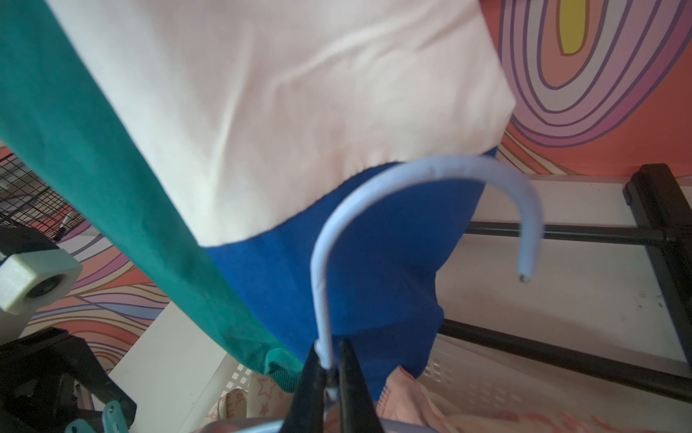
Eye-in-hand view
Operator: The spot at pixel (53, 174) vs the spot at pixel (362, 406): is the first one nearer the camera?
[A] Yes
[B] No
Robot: B
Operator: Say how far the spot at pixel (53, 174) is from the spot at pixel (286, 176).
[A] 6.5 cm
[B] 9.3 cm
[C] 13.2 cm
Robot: B
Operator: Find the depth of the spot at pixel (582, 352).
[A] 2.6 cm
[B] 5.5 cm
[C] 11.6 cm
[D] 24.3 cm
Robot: D
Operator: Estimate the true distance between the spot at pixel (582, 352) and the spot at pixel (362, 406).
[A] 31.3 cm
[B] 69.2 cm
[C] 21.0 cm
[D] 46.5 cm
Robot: A
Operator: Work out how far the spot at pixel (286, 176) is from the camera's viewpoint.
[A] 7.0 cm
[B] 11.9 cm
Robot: A
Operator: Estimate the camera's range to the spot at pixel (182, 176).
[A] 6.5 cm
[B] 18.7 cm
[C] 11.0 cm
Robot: A
